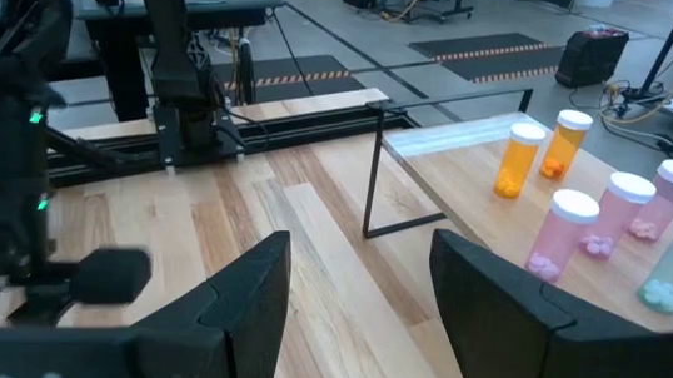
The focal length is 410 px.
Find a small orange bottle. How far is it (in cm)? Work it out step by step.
Location: (528, 134)
Edge pixels: (508, 197), (530, 124)
Size in the image = √((530 - 508)² + (197 - 124)²) = 76 px
True size ≈ 6.5 cm
Depth = focal length × true size / size in the image = 410 × 6.5 / 76 = 35.1 cm
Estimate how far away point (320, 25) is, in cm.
415.7
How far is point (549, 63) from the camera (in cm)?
351.7
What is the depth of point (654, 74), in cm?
274.5
